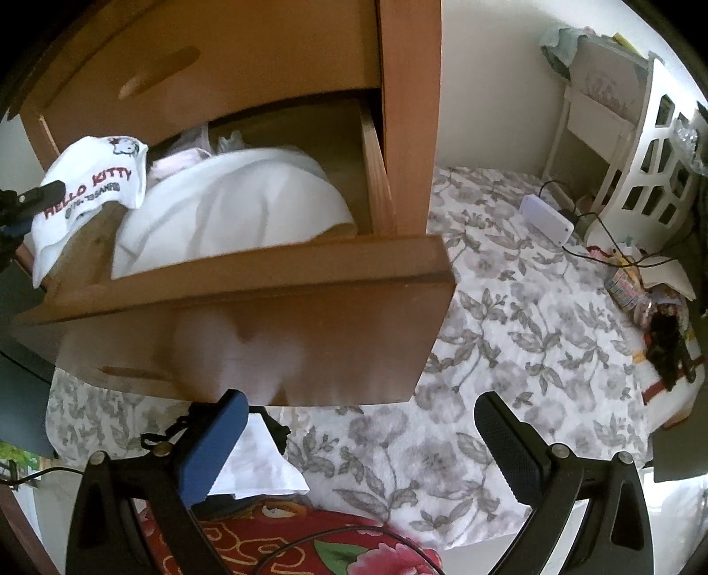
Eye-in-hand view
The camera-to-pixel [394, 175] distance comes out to 235 mm.
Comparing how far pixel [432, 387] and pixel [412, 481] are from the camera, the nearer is pixel [412, 481].
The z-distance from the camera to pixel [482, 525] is 214 mm.
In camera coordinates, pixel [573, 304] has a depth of 346 mm.
